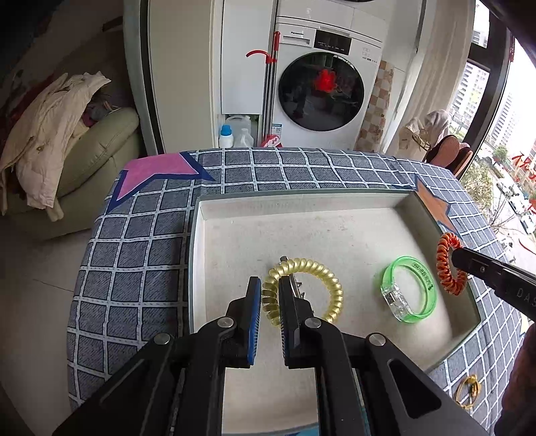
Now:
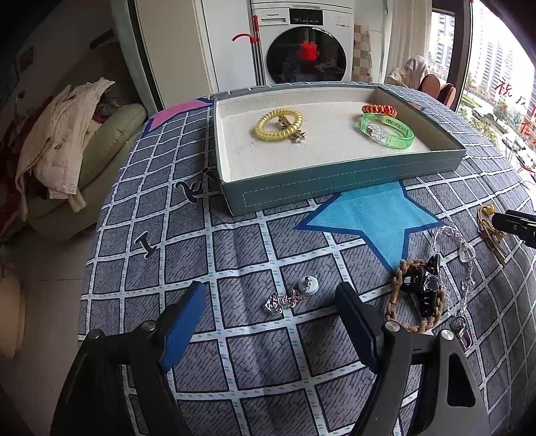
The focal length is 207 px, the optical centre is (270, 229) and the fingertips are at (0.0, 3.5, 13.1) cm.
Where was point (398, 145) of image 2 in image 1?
[415, 320]
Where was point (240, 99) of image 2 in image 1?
[230, 202]
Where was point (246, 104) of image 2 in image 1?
[238, 208]
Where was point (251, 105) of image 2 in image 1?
[245, 210]
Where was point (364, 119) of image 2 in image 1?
[389, 270]
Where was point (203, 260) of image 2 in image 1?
out of view
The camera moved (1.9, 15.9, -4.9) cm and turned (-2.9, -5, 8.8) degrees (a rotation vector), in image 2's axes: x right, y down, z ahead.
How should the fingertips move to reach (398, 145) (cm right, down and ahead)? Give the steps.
Same point in image 1: (415, 320)
Lens distortion: too large to triangulate
Estimated depth ~ 19.7 cm
Right of the camera ~ 15.2 cm
Down from the camera ~ -10.0 cm
Offset = (right, down, depth) - fingertips = (15.2, -10.0, 19.7) - (0.0, 3.5, 13.1) = (15.2, -13.5, 6.6) cm
Would the fingertips close on that exact spot? no
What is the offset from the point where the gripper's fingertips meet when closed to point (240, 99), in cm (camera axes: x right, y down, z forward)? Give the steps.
Same point in image 1: (230, 202)
Lens distortion: too large to triangulate
Estimated depth ~ 26.5 cm
Right of the camera ~ -4.4 cm
Down from the camera ~ -19.5 cm
Offset = (right, down, depth) - fingertips = (-4.4, -19.5, 26.5) - (0.0, 3.5, 13.1) = (-4.4, -23.0, 13.4) cm
Would the fingertips close on that exact spot? no
